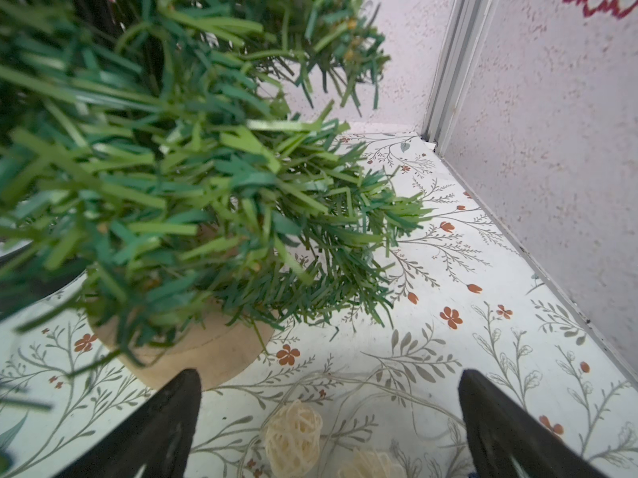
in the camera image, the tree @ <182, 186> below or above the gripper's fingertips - above
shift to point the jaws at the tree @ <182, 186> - left 1.7 inches / up 2.6 inches
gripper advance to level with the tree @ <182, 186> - 0.5 inches
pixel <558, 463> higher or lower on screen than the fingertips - lower
